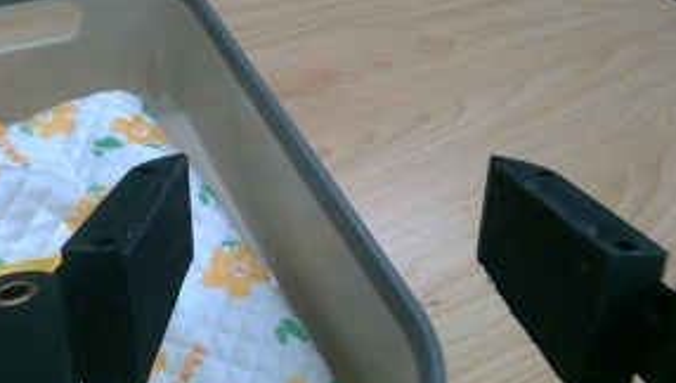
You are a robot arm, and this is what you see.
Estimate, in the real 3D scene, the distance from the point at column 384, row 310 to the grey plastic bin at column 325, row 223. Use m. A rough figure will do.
About 0.04m
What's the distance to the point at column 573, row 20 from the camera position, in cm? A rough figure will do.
About 49cm
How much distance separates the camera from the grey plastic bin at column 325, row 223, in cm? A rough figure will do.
About 20cm
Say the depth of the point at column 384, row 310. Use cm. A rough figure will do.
About 18cm
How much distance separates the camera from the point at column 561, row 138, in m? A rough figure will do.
About 0.38m
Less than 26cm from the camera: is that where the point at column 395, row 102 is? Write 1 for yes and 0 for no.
0
